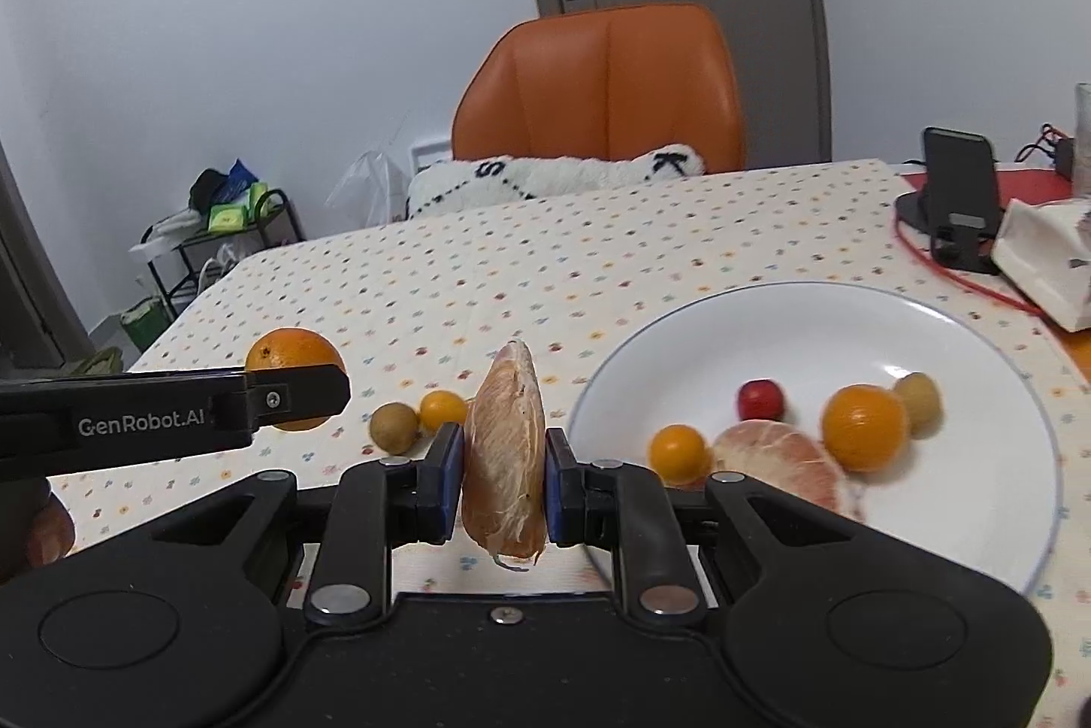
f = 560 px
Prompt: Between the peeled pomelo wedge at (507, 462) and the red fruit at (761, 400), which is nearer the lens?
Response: peeled pomelo wedge

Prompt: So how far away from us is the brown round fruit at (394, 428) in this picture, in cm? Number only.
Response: 28

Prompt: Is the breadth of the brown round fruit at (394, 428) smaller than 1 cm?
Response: No.

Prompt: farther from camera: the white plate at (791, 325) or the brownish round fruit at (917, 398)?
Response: white plate

